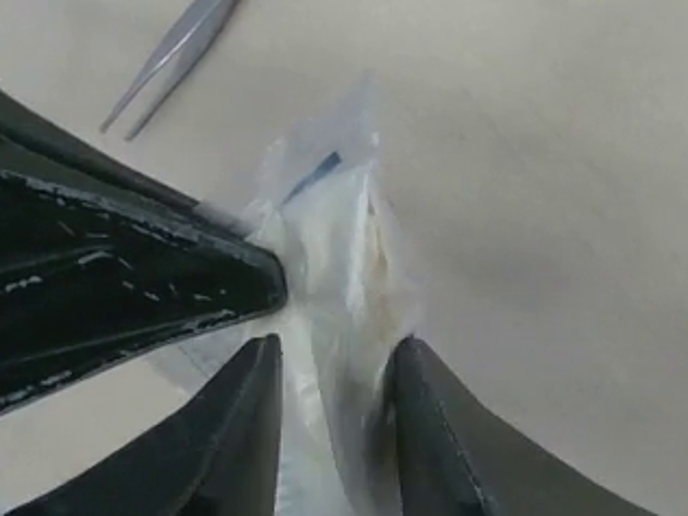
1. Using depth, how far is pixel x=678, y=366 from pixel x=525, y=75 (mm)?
Roughly 108 mm.
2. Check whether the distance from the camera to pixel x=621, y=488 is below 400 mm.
Yep.
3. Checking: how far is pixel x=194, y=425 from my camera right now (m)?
Roughly 0.102 m.
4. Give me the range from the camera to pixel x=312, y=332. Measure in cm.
Roughly 16.1 cm.
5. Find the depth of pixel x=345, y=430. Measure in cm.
Roughly 14.7 cm.
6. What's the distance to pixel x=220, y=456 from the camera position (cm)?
Roughly 9.8 cm.
